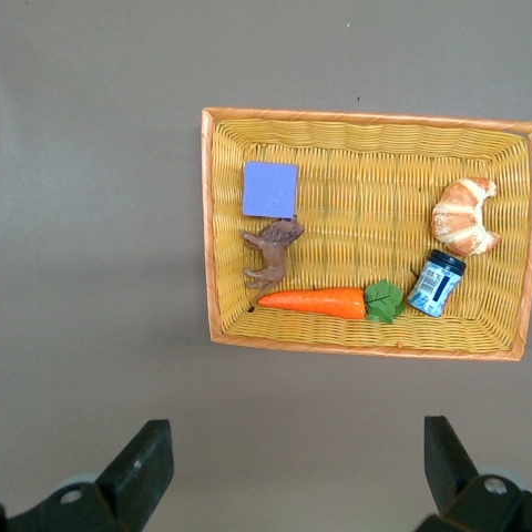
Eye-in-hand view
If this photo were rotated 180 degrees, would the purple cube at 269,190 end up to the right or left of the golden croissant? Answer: right
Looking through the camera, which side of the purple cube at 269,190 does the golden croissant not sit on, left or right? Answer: left
